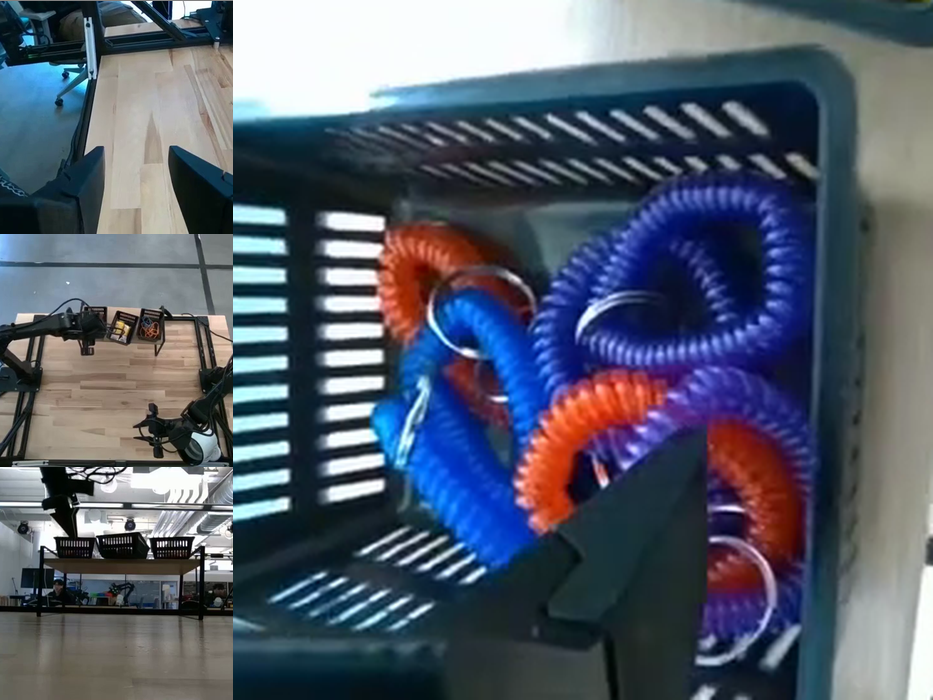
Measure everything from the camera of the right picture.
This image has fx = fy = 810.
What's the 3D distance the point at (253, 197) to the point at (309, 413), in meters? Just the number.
0.055

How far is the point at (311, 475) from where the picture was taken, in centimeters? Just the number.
22.6

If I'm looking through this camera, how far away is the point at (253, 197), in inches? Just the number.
8.3

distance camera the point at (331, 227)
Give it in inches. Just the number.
8.8

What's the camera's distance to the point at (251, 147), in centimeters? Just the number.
20.3

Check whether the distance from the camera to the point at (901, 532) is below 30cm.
yep

